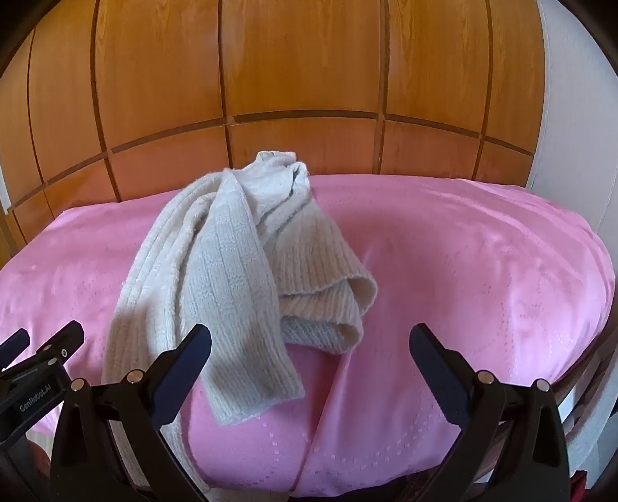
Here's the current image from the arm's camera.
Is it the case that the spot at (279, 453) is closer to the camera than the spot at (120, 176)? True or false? true
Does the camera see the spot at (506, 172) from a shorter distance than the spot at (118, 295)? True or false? false
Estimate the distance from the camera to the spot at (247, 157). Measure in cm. 58.9 centimeters
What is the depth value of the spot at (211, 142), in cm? 54.6 centimeters
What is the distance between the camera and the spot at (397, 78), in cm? 47.6 centimeters
